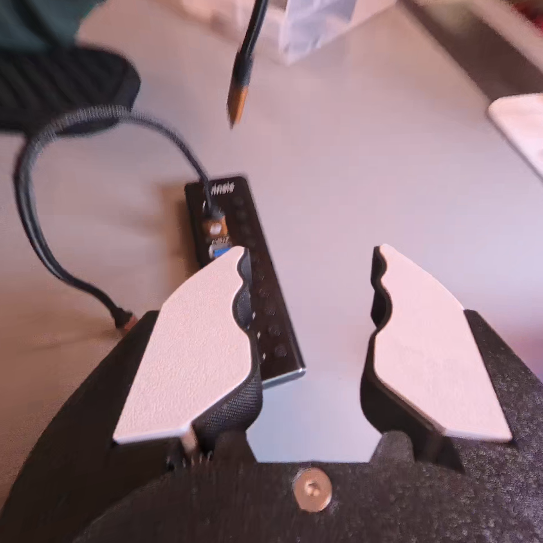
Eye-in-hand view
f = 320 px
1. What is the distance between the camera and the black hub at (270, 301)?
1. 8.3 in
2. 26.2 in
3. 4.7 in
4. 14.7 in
1. 8.3 in
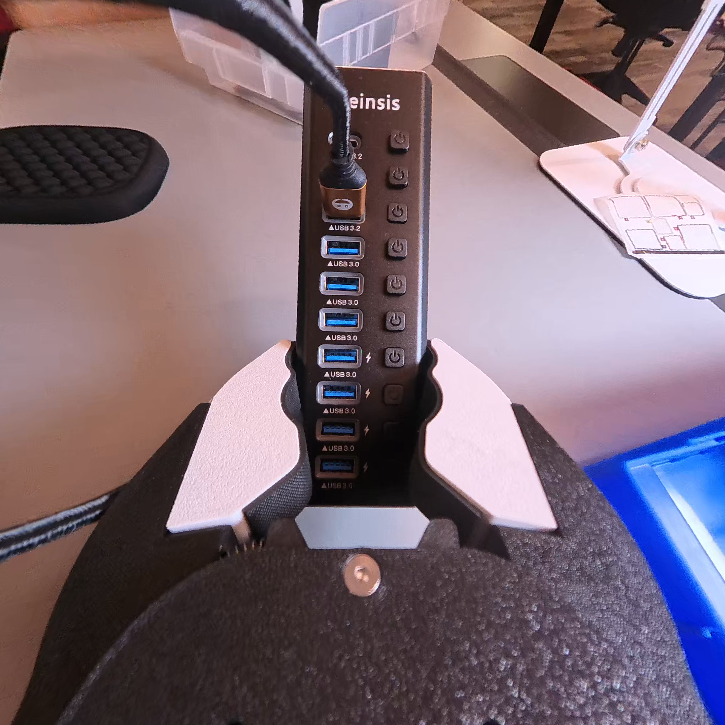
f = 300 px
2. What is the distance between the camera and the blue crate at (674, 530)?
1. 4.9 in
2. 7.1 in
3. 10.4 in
1. 4.9 in
